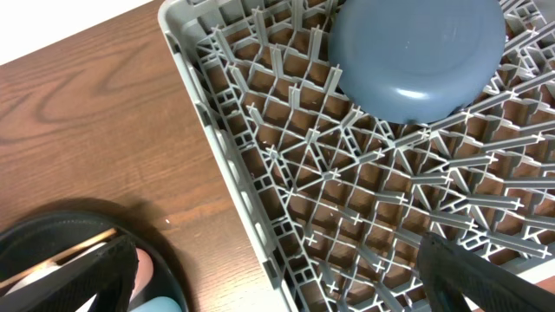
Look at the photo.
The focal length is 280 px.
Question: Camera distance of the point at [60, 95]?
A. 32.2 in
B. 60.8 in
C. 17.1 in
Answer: C

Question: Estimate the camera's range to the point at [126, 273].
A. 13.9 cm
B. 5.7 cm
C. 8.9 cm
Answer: C

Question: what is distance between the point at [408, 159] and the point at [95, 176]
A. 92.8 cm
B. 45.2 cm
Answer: B

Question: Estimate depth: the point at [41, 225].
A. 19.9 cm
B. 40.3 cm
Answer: B

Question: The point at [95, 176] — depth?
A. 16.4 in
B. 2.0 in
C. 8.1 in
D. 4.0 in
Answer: A

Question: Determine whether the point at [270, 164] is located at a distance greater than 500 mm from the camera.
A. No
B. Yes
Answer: A

